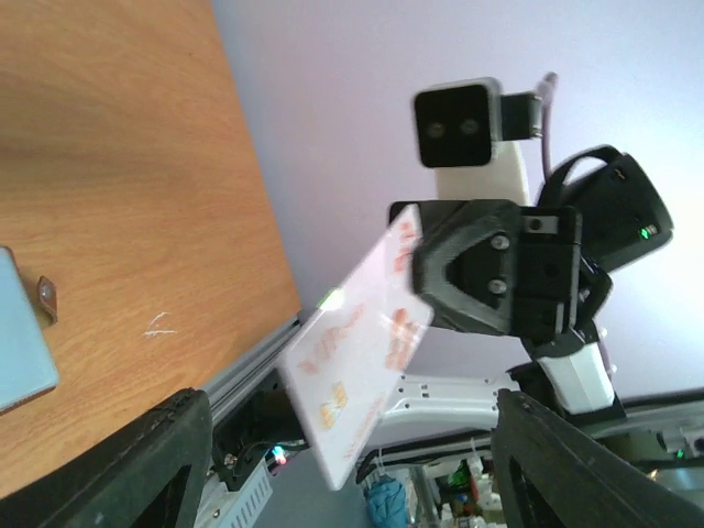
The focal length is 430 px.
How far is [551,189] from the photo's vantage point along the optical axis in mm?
288

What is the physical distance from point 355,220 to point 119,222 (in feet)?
1.436

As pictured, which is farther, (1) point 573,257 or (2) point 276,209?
(2) point 276,209

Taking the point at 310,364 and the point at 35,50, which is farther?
the point at 35,50

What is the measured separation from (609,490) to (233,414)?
47.2cm

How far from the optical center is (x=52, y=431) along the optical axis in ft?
0.961

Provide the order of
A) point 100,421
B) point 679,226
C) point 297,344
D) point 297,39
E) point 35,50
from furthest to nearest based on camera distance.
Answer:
point 297,39, point 679,226, point 35,50, point 100,421, point 297,344

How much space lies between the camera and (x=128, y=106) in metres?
0.457

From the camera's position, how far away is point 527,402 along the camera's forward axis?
0.086m

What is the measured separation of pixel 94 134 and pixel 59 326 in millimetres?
187

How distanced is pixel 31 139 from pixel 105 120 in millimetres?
95

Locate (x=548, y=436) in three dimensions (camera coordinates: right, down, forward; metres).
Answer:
(0.035, 0.030, 0.074)

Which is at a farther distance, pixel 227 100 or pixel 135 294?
pixel 227 100

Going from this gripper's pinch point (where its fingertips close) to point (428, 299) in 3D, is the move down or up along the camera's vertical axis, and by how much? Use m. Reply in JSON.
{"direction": "up", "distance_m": 0.019}

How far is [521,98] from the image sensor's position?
21.3 centimetres

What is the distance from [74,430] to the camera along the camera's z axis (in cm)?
30.8

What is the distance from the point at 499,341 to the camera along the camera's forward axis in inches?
30.01

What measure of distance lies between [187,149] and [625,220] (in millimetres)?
487

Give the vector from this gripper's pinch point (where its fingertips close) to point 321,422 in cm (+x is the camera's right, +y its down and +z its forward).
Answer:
(-0.8, 0.9, 1.7)

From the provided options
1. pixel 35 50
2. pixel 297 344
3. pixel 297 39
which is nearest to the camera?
pixel 297 344

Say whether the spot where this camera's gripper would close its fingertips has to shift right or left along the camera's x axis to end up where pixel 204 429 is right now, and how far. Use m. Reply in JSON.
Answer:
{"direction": "left", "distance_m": 0.034}

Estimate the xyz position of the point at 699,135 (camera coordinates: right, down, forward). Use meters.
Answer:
(0.524, -0.187, 0.638)

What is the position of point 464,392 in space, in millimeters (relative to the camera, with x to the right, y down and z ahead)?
(137, 155, 505)

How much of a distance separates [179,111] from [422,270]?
0.506 m

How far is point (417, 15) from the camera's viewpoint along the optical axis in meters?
0.706

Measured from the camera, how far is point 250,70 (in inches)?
30.42

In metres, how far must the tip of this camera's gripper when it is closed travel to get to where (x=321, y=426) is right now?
0.021
